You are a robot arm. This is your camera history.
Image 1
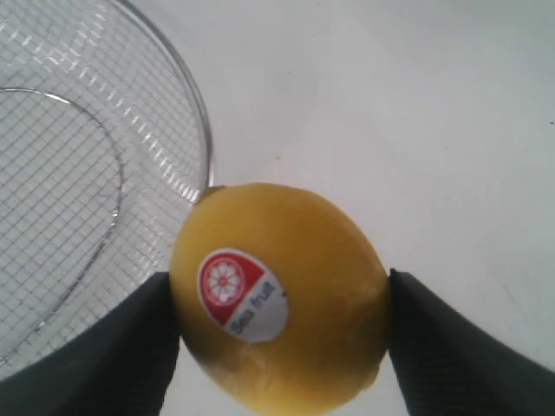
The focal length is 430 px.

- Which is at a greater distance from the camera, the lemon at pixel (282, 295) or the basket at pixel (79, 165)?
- the basket
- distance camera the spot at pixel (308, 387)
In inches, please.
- 3.7 inches
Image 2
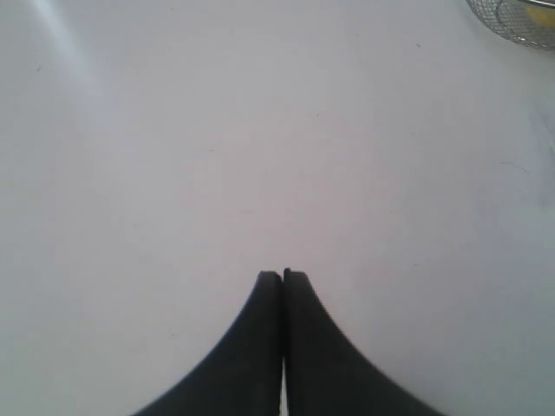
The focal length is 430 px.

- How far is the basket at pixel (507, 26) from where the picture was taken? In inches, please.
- 14.4 inches
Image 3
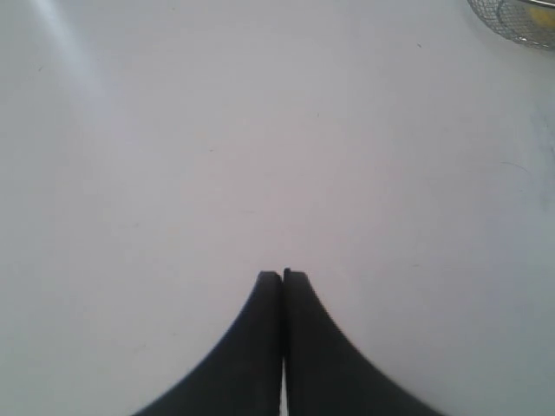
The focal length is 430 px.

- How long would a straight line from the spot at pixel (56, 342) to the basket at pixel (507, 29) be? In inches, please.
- 15.9 inches
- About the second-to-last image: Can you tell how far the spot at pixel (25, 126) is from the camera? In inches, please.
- 14.5 inches
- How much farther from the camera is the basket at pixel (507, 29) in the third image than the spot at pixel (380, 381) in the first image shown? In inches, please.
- 3.1 inches
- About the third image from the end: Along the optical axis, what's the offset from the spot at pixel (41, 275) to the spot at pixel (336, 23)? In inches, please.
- 3.6 inches
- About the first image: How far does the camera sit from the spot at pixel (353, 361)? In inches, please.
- 3.8 inches
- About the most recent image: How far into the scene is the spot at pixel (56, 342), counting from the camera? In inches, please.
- 9.1 inches
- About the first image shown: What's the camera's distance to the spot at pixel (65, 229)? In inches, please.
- 9.7 inches
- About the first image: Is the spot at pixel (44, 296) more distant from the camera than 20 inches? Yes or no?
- no
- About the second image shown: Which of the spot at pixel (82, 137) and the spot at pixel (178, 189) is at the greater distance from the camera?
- the spot at pixel (82, 137)
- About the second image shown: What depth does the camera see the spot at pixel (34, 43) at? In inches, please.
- 18.3 inches
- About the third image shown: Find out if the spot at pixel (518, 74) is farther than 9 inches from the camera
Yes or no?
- yes
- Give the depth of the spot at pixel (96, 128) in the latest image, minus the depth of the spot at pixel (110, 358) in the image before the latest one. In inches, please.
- 5.2 inches
